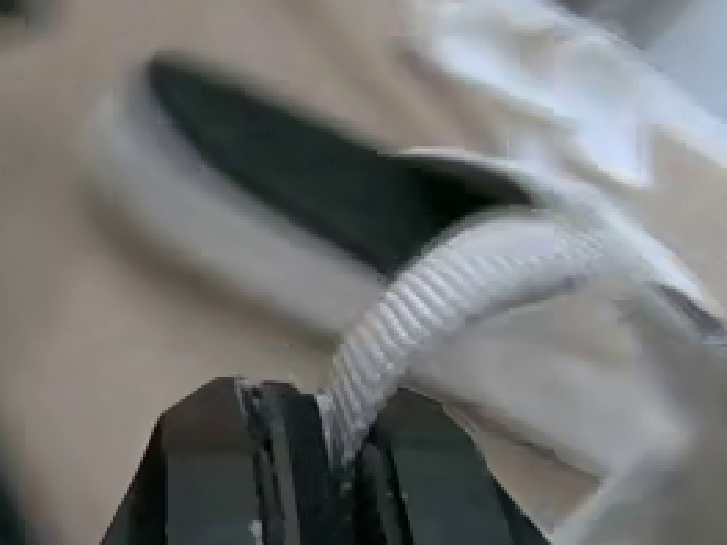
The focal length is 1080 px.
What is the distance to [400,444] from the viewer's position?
0.077m

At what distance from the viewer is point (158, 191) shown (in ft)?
0.931

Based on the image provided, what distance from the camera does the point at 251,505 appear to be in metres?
0.070

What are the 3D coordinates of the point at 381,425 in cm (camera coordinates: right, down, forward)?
(0.1, 1.1, 7.9)

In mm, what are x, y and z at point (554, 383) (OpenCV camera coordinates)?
(55, 33, 325)

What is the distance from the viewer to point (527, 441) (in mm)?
321

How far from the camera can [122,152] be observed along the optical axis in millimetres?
285

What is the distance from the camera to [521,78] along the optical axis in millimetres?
530

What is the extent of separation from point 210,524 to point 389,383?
0.021 metres

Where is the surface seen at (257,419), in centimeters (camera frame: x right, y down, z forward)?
(-0.8, 1.1, 7.9)

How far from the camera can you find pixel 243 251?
28.9cm

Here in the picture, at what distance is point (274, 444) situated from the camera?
0.077m

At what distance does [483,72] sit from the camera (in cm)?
52.1
